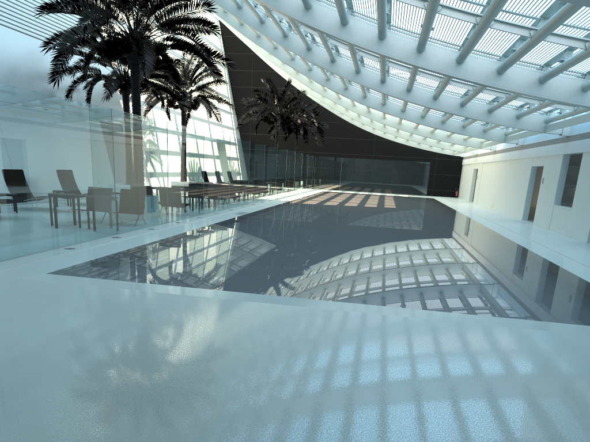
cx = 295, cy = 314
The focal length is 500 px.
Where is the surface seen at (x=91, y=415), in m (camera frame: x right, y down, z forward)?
(-1.37, 0.68, 3.38)

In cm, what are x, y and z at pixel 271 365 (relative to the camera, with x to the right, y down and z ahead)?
(-21, 45, 440)

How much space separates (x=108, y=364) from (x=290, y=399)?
160cm

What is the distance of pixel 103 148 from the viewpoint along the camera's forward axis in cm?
1045

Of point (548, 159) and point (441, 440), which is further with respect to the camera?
point (548, 159)

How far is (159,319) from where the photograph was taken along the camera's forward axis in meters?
5.49

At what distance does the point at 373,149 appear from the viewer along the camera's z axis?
137 ft

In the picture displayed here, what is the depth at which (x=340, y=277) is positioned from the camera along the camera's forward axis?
27.4 feet

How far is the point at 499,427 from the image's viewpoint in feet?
11.5

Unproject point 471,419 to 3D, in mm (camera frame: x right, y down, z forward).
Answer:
(1269, 759, 3611)

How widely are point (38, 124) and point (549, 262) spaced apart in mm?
10547

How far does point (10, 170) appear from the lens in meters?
7.90

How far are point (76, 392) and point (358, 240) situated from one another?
1016cm

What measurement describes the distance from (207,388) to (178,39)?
43.4ft

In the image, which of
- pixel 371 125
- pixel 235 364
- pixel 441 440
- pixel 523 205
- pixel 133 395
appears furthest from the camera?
pixel 371 125

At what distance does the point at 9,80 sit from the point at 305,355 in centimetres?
1747

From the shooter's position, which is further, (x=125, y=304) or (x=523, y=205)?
(x=523, y=205)

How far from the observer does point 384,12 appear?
9.93 meters

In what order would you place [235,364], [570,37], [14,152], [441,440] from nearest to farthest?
[441,440]
[235,364]
[14,152]
[570,37]

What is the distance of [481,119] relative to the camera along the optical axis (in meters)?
17.4

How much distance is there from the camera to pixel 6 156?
25.5 ft

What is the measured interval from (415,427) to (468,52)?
10.00 meters

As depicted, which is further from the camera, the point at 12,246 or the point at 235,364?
the point at 12,246
